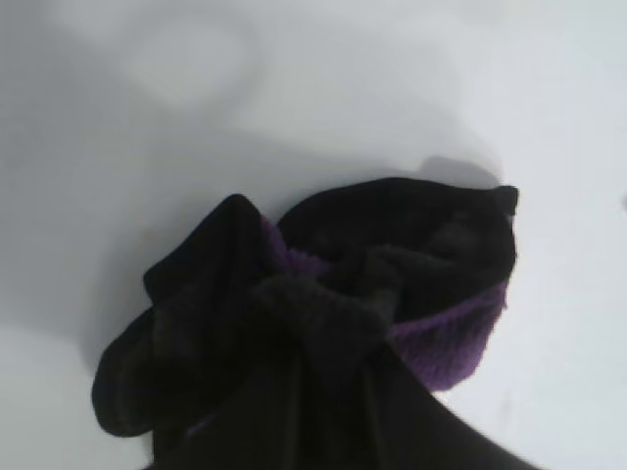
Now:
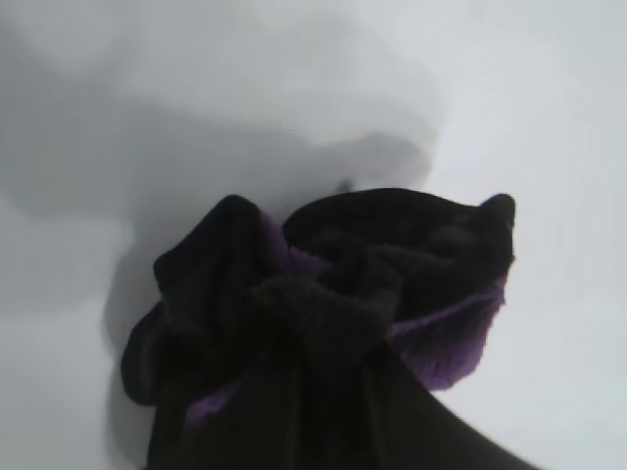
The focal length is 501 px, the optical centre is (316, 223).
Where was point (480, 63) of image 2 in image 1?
out of view
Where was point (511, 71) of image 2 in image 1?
out of view
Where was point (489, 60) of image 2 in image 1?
out of view
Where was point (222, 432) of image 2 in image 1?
on the gripper
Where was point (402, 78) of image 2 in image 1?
out of view
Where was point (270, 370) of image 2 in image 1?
on the gripper
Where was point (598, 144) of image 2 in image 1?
out of view
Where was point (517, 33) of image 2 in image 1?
out of view
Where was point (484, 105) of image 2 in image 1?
out of view
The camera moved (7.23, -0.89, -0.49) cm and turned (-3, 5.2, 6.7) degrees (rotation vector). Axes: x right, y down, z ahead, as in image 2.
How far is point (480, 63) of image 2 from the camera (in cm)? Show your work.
Same point in image 1: out of view, so can't triangulate
Depth by eye ≈ 18.8 cm
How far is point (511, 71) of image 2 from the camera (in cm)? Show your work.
Same point in image 1: out of view, so can't triangulate
Depth by eye ≈ 19.0 cm
